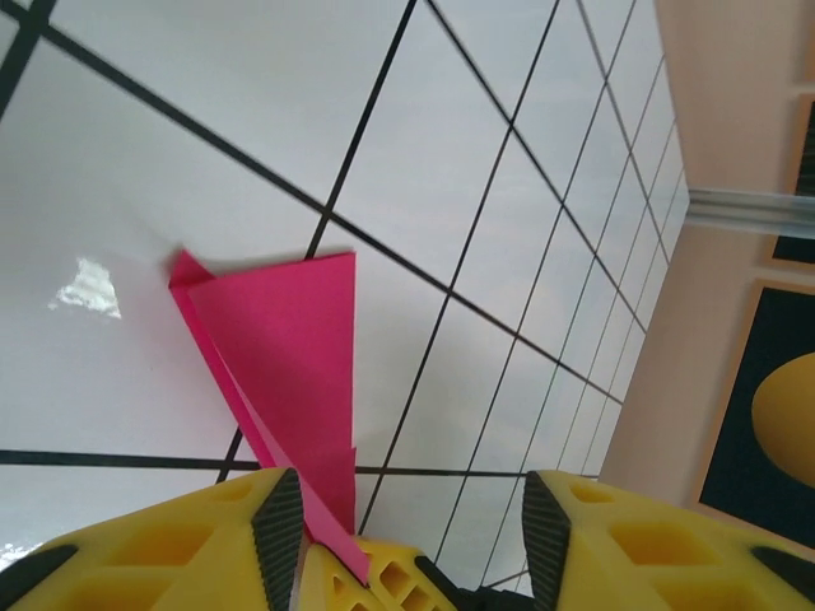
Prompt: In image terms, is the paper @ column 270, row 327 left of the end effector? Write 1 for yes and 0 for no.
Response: 1

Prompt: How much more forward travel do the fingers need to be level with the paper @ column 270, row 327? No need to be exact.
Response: 4 in or so.

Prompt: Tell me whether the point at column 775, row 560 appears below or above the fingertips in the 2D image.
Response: In the 2D image, the point at column 775, row 560 is below the fingertips.

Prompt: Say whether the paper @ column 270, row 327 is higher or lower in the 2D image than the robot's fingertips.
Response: The paper @ column 270, row 327 is higher in the 2D image.

